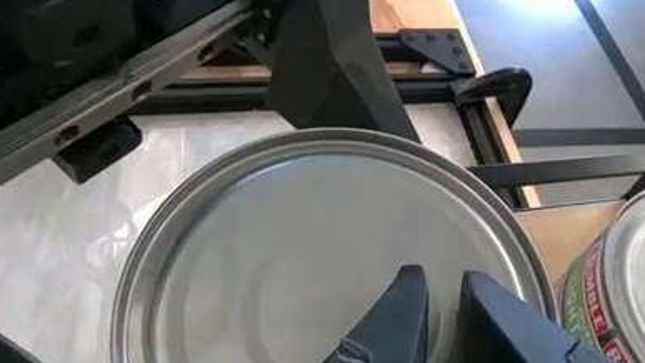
1. Report the depth value at pixel <337, 74>. A rough figure will do.
12 centimetres
2. Can you tell how far pixel <247, 255> is from the camera? A rough figure will do.
11 centimetres
3. Tell me the distance from the camera to pixel <162, 247>. A rough figure will do.
11 centimetres
4. What is the depth value of pixel <279, 47>? A rough figure will do.
13 centimetres
5. Say how far pixel <337, 74> is from pixel <279, 47>. A rough figure will do.
2 centimetres
6. Which has the larger distance to the camera, pixel <289, 72> or pixel <330, 347>?
pixel <289, 72>
7. Tell me how far into the scene pixel <315, 105> sits, measured from the camera. A rough figure will do.
13 centimetres
